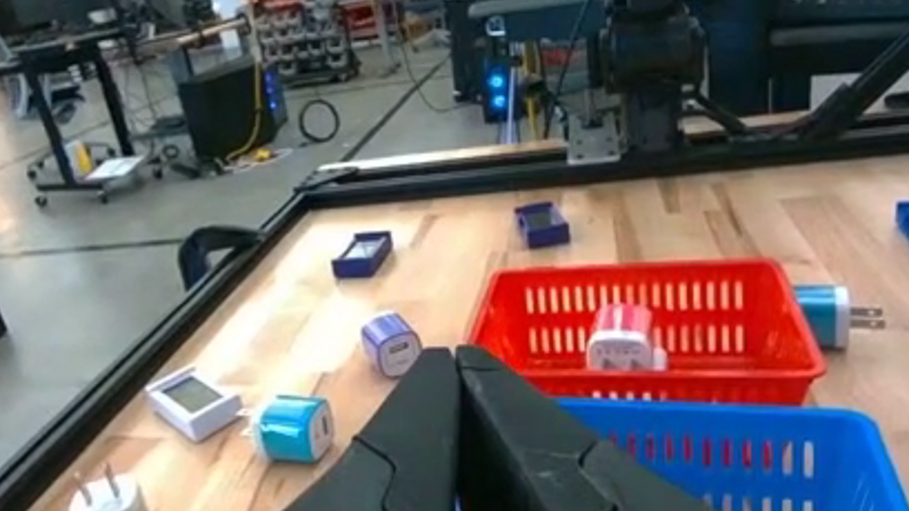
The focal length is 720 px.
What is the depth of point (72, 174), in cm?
419.1
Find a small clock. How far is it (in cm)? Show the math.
Pixel: (192, 405)
Endpoints: (172, 426), (208, 380)
Apparent size = √((208 - 172)² + (426 - 380)²) = 58 px
Physical size ≈ 3.5 cm
Depth = focal length · physical size / apparent size = 720 · 3.5 / 58 = 43.4 cm
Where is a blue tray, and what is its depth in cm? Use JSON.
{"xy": [794, 474], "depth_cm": 26.9}
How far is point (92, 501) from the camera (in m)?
0.328
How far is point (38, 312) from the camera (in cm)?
285.6
